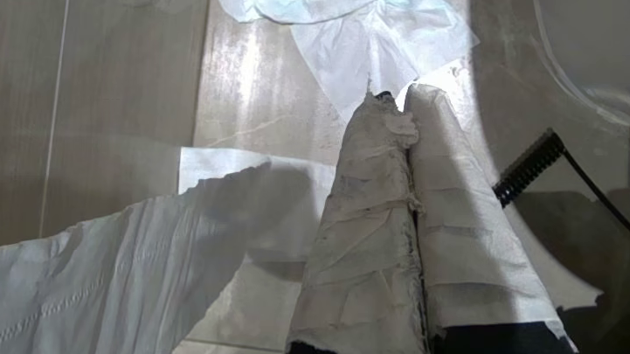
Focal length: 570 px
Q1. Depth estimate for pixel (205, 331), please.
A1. Looks like 61.6 cm.

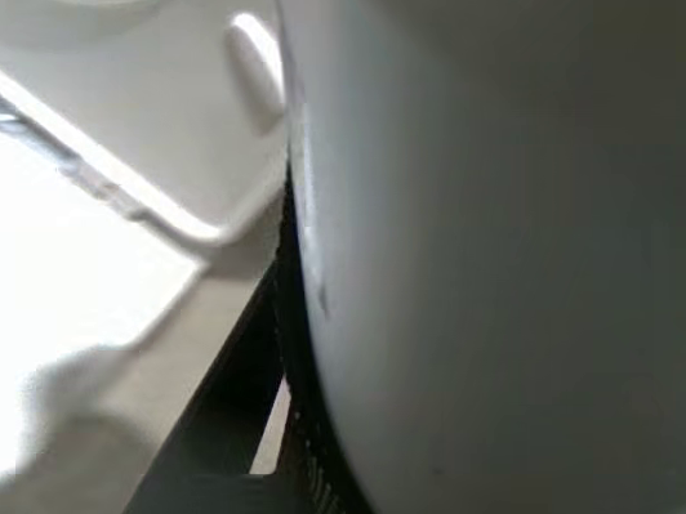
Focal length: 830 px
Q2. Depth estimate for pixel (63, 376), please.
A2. Looks like 45.7 cm.

